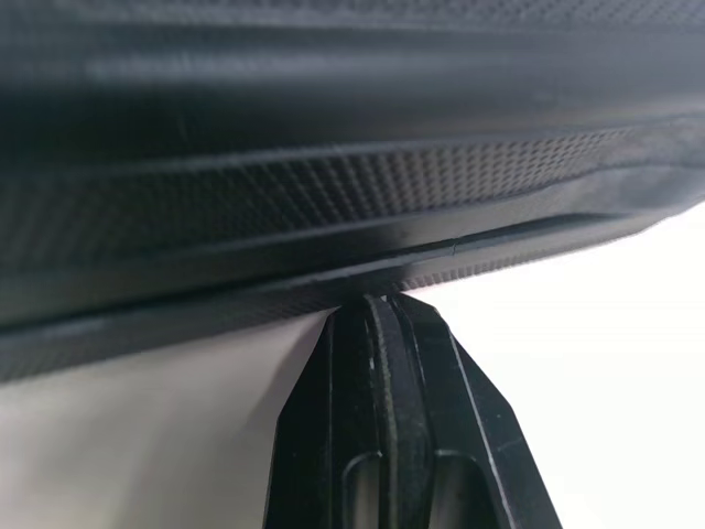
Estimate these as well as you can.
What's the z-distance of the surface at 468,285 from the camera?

0.099 metres

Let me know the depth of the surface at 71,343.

0.067 metres

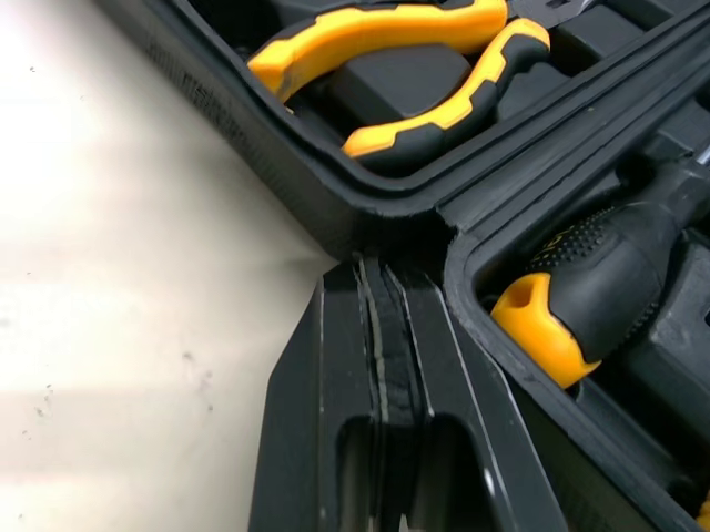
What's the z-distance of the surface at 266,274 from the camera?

0.107 metres

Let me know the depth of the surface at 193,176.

0.115 metres

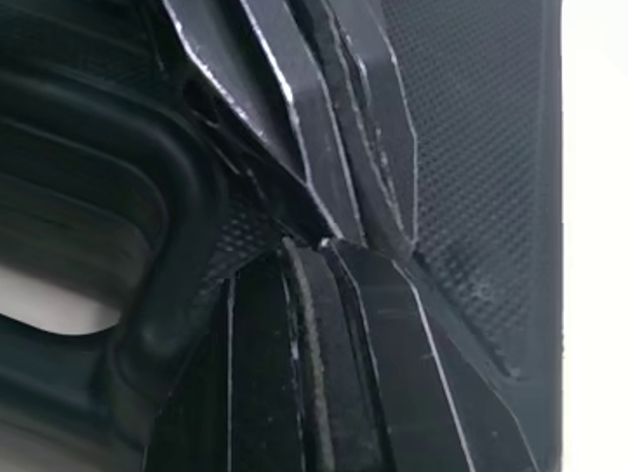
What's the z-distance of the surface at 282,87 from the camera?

0.096 metres

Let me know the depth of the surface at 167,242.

0.106 metres

